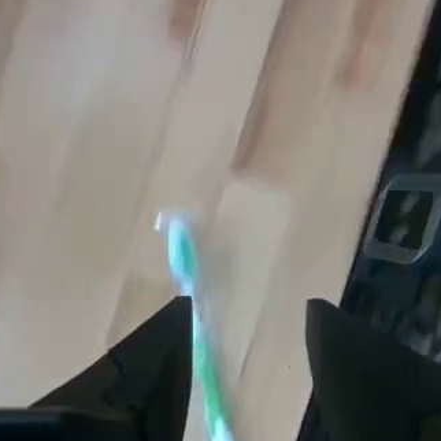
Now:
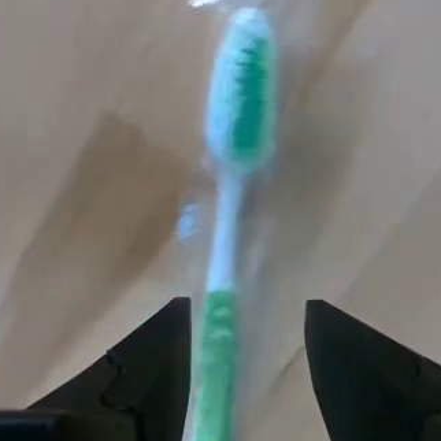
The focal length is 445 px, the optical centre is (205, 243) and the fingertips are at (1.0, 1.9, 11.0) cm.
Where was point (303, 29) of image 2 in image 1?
[197, 218]
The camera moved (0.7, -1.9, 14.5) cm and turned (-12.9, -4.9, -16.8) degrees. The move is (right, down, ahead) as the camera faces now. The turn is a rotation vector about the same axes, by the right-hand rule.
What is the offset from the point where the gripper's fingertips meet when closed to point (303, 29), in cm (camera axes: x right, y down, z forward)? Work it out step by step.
Same point in image 1: (197, 218)
Lens distortion: small
Corrected for the turn = (197, 218) rotated by (12.9, 4.9, 16.8) degrees = (258, 120)
Shift in y = 120 - 29 = 91 px
Pixels from centre = 120 - 243 = -123 px
Depth = (focal length × move down - pixels from centre × move ahead) / shift = (445 × (-1.9) - (-123) × 14.5) / 91 = (-845.5 - (-1783.5)) / 91 = 938 / 91 = 10.3 cm
Right of the camera = (x - centre x) × depth / focal length = (303 - 205) × 10.3 / 445 = 2.3 cm
Down from the camera = (y - centre y) × depth / focal length = (29 - 243) × 10.3 / 445 = -5.0 cm
Offset = (right, down, depth) - fingertips = (2.3, -5.0, 10.3) - (1.0, 1.9, 11.0) = (1.3, -6.9, -0.7) cm
Would closing now pinch that exact spot? no
